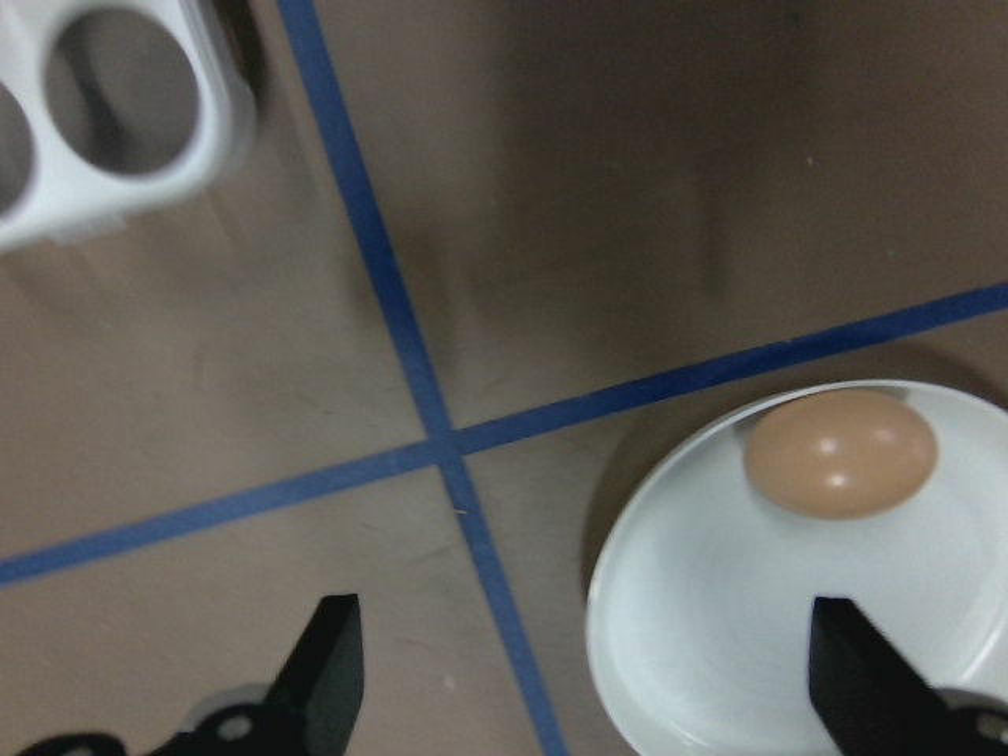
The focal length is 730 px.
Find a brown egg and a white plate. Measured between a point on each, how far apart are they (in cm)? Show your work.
Brown egg: at (844, 452), depth ≈ 22.5 cm
White plate: at (709, 578), depth ≈ 27.5 cm
Difference in the image plane ≈ 6.0 cm
Depth difference = 27.5 − 22.5 = 5.0 cm
Total distance = √(difference in the image plane² + depth difference²) = √(6.0² + 5.0²) = 7.8 cm
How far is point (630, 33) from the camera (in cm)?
21.5
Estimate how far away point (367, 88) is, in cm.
21.7
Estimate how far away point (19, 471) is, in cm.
25.3
